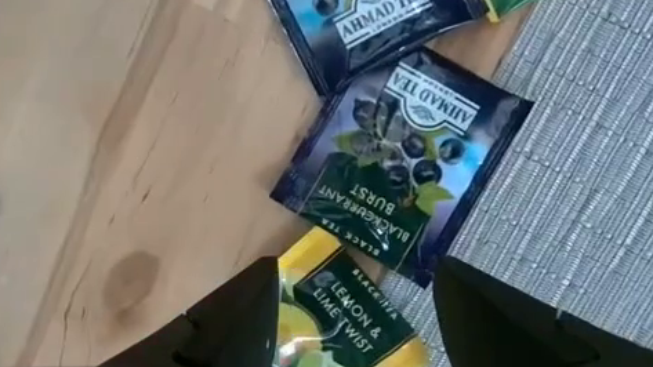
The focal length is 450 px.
**Please compute the straight-line distance between the yellow-green lemon packet at pixel <334, 341> and the spot at pixel <191, 17>.**
13.3 cm.

**What's the range from the camera to the dark blackcurrant packet at pixel <403, 174>?**
16.3 cm.

**What is the depth value of the yellow-green lemon packet at pixel <334, 341>?**
17.0 cm.

**The spot at pixel <390, 8> from the dark blackcurrant packet at pixel <403, 174>, distance?**
5.9 cm.

**How far into the scene is the spot at pixel <624, 71>, counting from the camera?**
16.5 cm.

**Could you estimate how far the spot at pixel <191, 17> is from the camera?**
16.7 cm.

